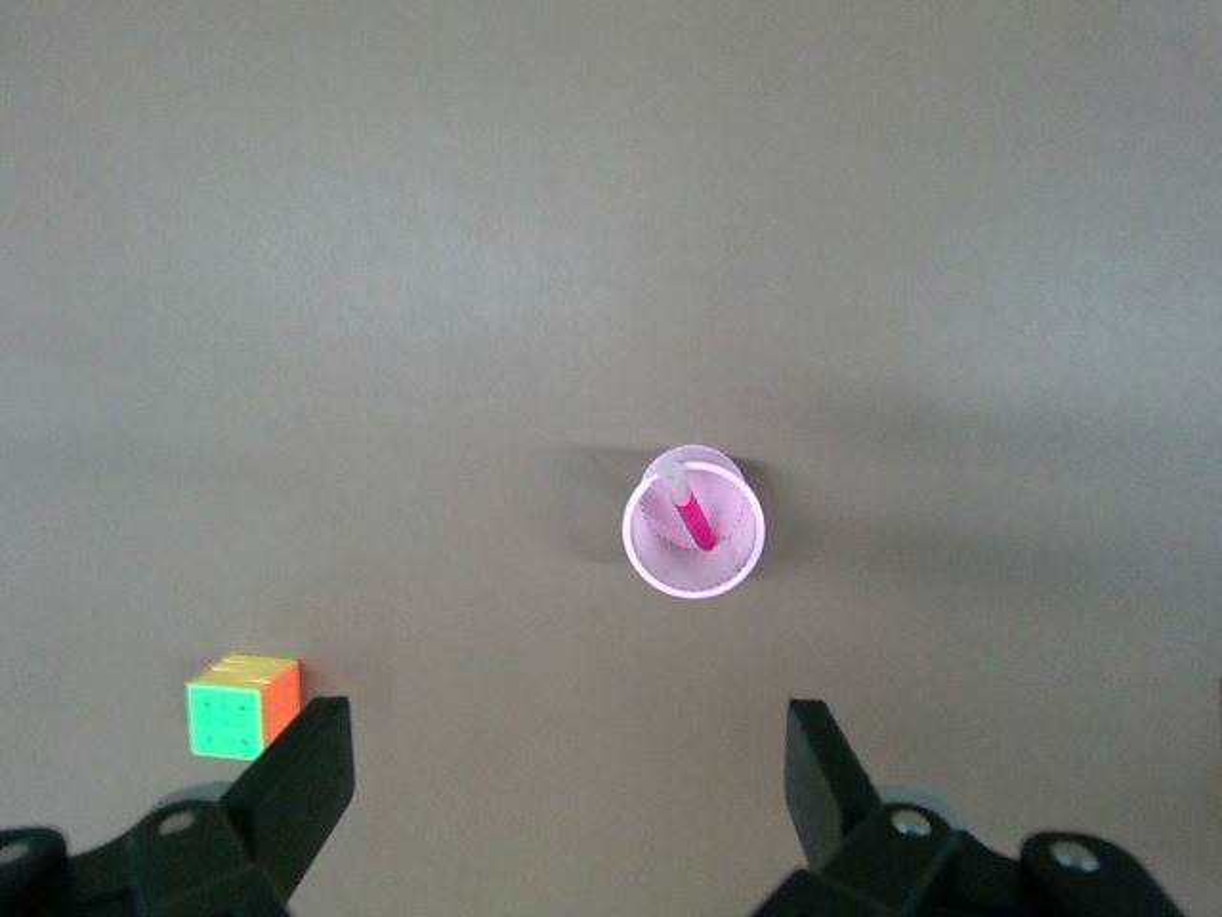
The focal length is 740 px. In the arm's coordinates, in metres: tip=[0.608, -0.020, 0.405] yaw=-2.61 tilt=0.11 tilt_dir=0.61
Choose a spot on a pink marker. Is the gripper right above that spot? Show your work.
Pink marker: at (673, 478)
Going straight down, the gripper lands at: (663, 496)
Gap right in the picture ≈ 0.011 m
Gap up in the picture ≈ 0.025 m
Picture right, in the arm's axes = (cos(yaw), sin(yaw)) = (cos(-2.61), sin(-2.61)) = (-0.862, -0.507)
Picture up, in the arm's axes = (-sin(yaw), cos(yaw)) = (0.507, -0.862)
Move = gap right * picture right + gap up * picture up = 0.011 * (-0.862, -0.507) + 0.025 * (0.507, -0.862) = (0.003, -0.027) m
New position = tip + move = (0.608, -0.020) + (0.003, -0.027) = (0.611, -0.047) m
Length of the move = sqrt(0.003^2 + (-0.027)^2) = 0.027 m
Lined up (within 0.02 m)? 0.027 >= 0.02, so no
